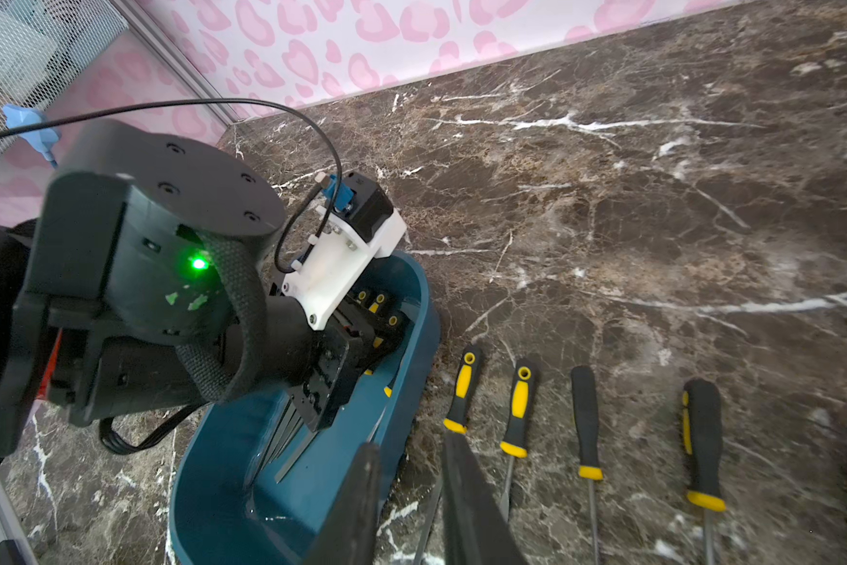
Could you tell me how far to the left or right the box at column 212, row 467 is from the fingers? left 0.161 m
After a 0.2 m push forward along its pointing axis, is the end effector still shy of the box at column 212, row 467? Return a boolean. false
